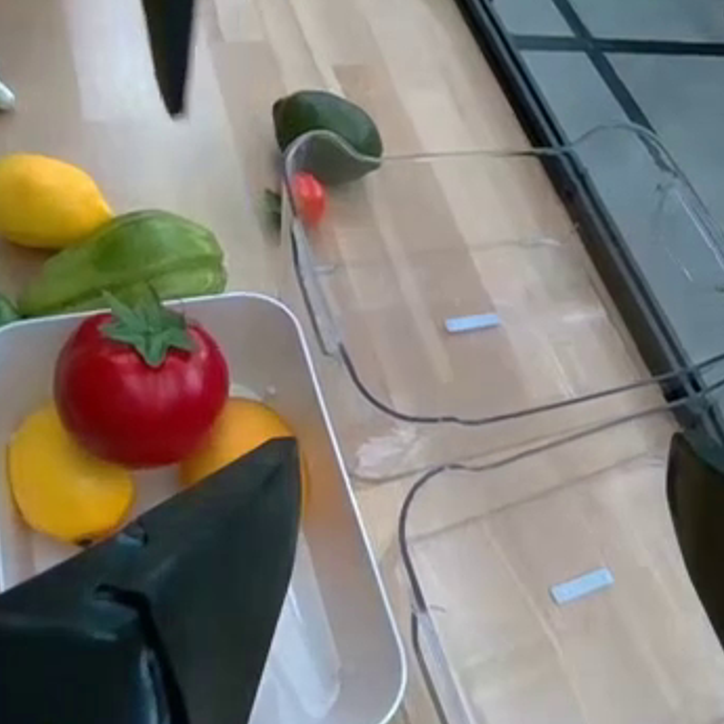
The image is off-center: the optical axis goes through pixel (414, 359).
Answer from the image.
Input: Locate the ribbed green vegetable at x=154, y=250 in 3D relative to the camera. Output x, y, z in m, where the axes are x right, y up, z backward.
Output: -0.131, 0.055, -0.344
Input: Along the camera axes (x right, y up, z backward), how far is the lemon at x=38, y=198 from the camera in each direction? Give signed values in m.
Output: -0.197, 0.085, -0.357
